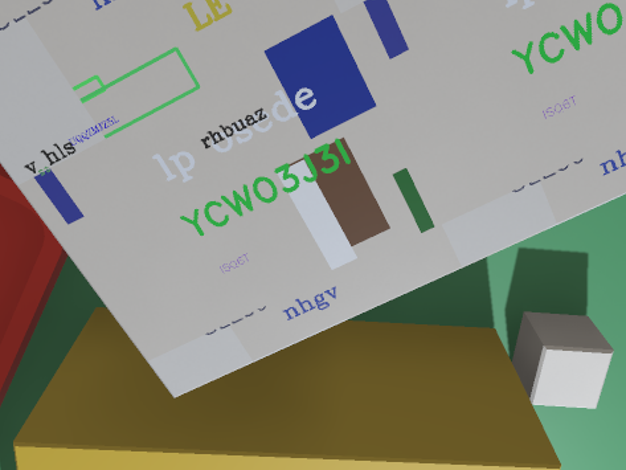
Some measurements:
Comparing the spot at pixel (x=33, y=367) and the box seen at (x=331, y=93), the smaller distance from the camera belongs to the box seen at (x=331, y=93).
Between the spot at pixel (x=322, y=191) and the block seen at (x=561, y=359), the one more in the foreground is the spot at pixel (x=322, y=191).
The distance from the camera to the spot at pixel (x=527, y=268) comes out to 25.2 centimetres.
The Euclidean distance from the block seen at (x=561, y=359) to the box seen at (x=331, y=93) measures 14.7 centimetres.
